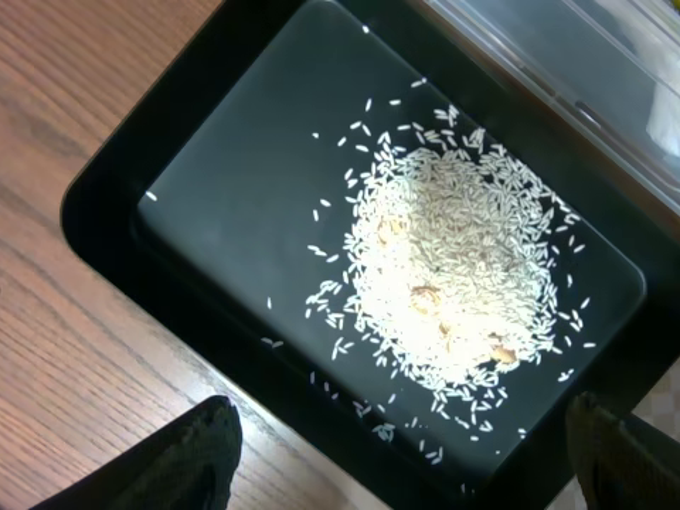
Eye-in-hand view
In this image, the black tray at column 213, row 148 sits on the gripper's left.
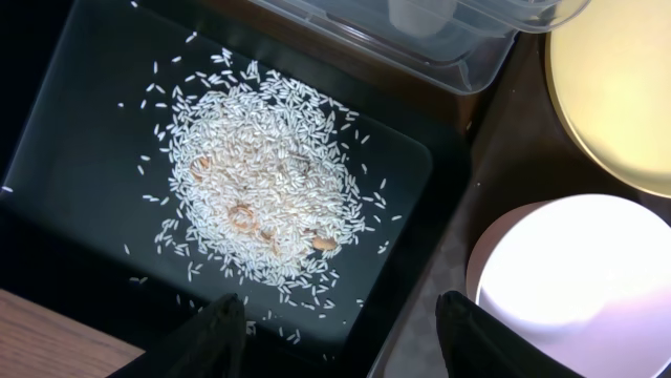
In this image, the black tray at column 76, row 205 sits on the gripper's left.
